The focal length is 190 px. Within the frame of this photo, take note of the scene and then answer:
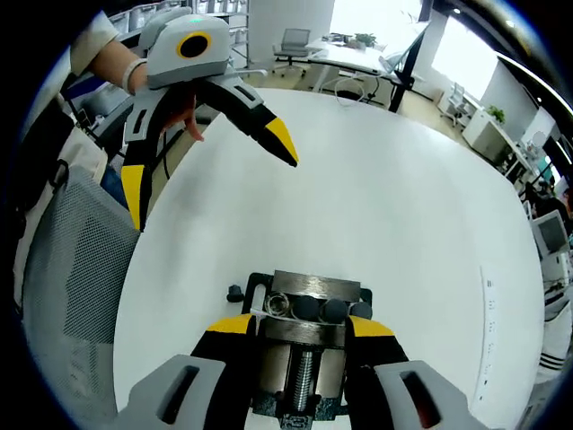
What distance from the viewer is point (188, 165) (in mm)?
288

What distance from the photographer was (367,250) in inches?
8.49

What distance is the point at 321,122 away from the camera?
1.191 feet

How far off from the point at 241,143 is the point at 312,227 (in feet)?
0.664

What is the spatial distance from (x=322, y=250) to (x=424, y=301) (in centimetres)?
15.4

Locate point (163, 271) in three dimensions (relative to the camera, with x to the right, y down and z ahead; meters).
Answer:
(-0.153, 0.067, 0.193)

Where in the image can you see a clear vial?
[277, 305]

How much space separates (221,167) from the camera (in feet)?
0.931

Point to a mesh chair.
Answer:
(71, 277)

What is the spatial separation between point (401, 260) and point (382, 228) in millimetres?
52

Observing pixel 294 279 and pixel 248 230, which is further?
pixel 248 230

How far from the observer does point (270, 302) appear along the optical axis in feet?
0.437

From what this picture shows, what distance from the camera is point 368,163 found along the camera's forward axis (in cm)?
30.0

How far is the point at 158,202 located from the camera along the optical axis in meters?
0.248

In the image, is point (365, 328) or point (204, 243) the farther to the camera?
point (204, 243)

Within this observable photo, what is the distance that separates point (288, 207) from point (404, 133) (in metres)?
0.378

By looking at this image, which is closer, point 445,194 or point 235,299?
point 235,299

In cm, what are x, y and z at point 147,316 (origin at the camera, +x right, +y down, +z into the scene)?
(-17.2, 11.9, 16.1)

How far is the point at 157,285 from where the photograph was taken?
18.3cm
